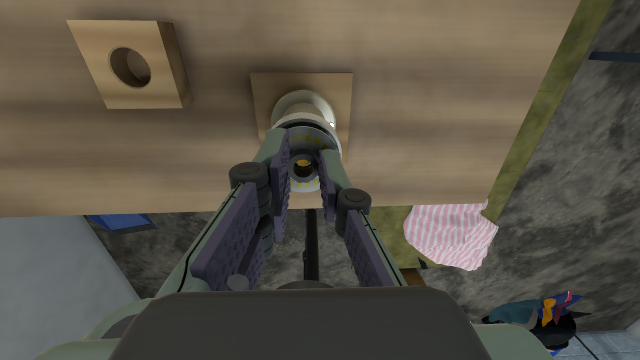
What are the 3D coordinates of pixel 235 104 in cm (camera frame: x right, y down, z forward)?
(-7.9, -7.1, 21.5)

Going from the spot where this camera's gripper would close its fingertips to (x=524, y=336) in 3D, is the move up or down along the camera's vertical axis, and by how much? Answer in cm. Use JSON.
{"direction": "down", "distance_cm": 2.9}

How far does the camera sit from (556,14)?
191 millimetres

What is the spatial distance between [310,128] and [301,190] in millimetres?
46

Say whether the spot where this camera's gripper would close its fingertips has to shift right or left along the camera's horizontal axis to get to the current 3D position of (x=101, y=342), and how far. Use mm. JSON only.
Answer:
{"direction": "left", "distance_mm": 26}

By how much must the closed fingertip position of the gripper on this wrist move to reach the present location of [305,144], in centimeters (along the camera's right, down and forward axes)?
(0.0, -2.0, 1.2)

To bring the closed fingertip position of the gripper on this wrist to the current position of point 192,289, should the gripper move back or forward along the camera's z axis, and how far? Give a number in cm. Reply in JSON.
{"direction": "back", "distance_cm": 8.0}

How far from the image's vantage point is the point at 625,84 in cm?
102.7

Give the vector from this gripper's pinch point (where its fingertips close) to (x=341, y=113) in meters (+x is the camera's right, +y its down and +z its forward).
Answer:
(0.030, -0.061, 0.086)

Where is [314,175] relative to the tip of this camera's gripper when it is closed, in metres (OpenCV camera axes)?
(0.006, -0.001, 0.014)

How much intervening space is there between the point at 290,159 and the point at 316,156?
1.8cm

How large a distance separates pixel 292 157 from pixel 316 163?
15mm

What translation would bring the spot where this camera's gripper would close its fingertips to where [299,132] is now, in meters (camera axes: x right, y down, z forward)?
(-0.003, -0.027, 0.008)

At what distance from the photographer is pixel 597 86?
1.025 metres

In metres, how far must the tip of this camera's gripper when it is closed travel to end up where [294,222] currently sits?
1.247

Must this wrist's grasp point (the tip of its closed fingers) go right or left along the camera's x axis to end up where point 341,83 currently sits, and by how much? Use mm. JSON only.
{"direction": "right", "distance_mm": 28}

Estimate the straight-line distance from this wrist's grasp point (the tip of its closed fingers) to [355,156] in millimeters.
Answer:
129

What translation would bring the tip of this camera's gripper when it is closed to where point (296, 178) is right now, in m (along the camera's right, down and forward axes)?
(-0.006, 0.001, 0.014)

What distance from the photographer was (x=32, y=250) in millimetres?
1010

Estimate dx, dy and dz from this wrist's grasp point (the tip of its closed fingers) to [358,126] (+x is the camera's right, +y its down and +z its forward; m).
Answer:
(0.048, -0.052, 0.100)
